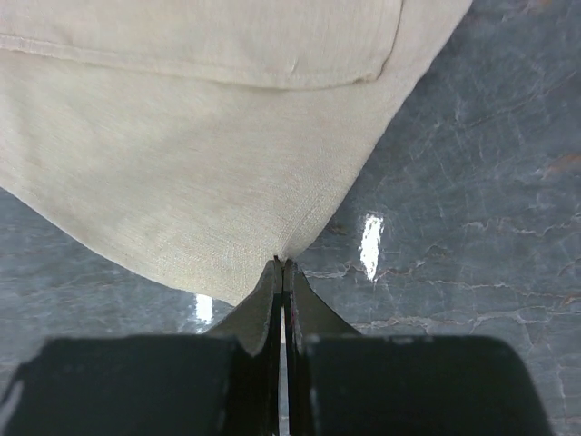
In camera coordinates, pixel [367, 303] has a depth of 9.6 inches.
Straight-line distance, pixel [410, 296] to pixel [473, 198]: 3.0 inches.
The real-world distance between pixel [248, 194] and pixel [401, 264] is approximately 4.4 inches.
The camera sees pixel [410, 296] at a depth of 9.4 inches.
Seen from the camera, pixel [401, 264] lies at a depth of 9.3 inches.
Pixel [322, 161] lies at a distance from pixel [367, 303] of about 4.1 inches.
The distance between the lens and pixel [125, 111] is 9.4 inches.
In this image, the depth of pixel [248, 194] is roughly 8.6 inches.
